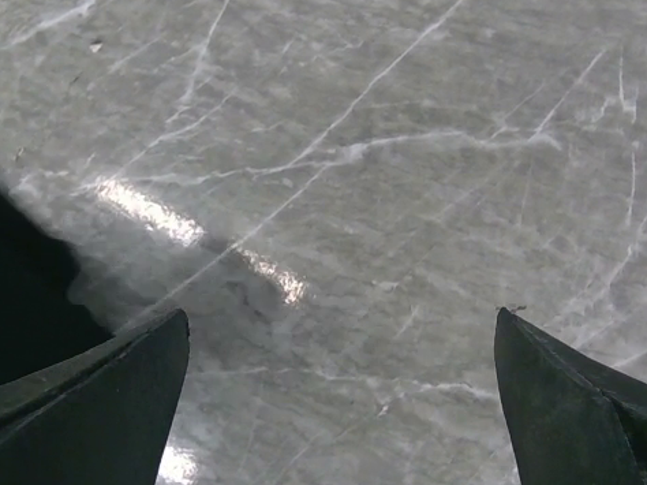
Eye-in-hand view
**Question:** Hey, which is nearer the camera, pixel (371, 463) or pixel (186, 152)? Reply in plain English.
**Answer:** I'd say pixel (371, 463).

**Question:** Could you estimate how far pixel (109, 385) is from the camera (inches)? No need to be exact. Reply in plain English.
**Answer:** About 4 in from the camera.

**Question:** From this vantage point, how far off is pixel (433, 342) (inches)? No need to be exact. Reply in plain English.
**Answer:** 14 in or so.

